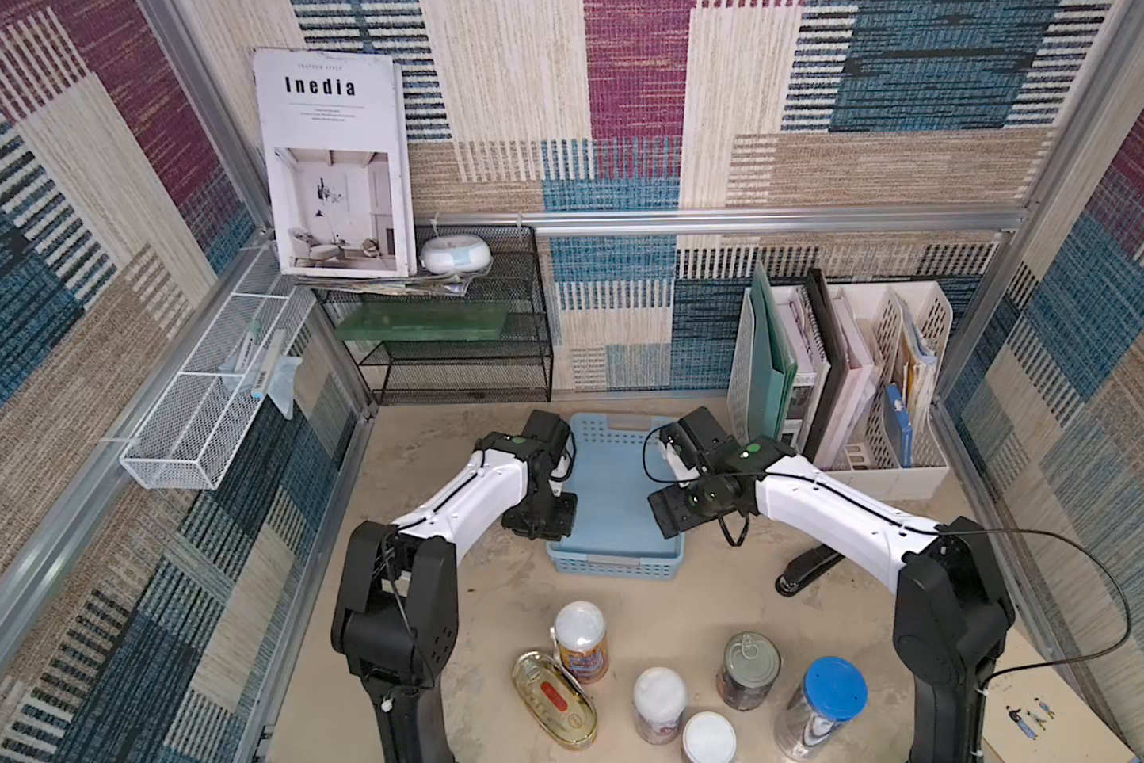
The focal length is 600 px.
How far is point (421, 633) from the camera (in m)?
0.509
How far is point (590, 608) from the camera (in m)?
0.798
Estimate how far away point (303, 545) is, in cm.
104.2
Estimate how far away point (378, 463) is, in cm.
113.5
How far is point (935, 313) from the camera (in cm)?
102.0
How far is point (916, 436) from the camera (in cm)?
103.5
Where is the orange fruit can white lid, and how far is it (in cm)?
(710, 738), 75.9 cm
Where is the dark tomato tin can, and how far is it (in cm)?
(752, 664), 78.4 cm
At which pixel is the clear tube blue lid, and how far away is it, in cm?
(833, 691), 66.2 cm
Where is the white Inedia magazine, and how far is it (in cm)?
(342, 185), 79.4 cm
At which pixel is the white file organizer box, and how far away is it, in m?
(856, 371), 0.838 m
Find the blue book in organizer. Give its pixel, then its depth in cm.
(894, 394), 97.6 cm
